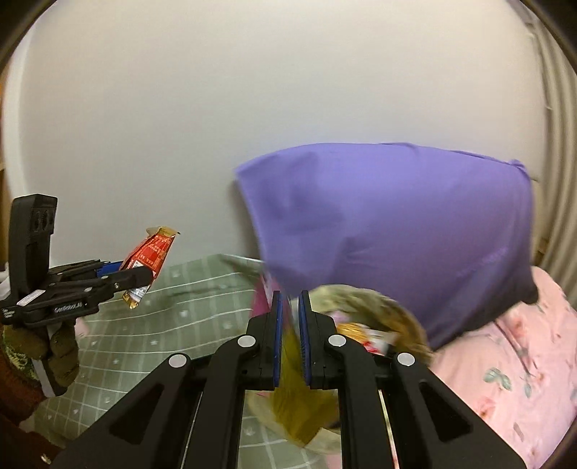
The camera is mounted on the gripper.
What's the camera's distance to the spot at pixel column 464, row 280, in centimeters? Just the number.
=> 43.8
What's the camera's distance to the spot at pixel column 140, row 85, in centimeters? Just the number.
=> 25.5
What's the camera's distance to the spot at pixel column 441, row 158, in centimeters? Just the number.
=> 38.8
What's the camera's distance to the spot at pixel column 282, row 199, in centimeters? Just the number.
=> 36.6
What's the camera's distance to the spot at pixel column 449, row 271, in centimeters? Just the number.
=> 41.2
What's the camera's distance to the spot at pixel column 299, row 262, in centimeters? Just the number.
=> 35.5
